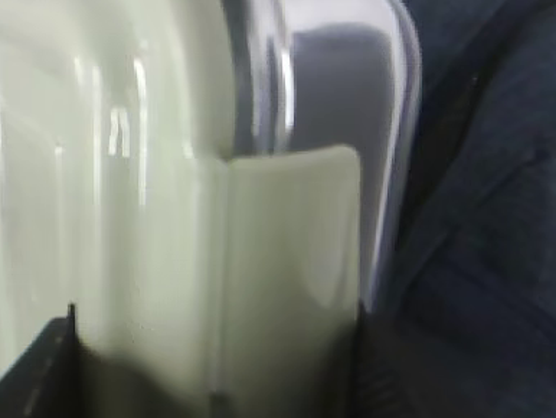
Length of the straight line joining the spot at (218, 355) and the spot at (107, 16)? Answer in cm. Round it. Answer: approximately 5 cm
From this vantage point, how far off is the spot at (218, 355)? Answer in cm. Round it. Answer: approximately 9 cm
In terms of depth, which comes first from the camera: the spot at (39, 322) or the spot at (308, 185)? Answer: the spot at (308, 185)
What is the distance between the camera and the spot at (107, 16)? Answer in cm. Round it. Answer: approximately 9 cm
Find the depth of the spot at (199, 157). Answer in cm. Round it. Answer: approximately 8 cm
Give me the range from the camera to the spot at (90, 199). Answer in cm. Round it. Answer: approximately 10 cm
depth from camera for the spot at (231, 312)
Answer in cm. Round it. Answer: approximately 9 cm
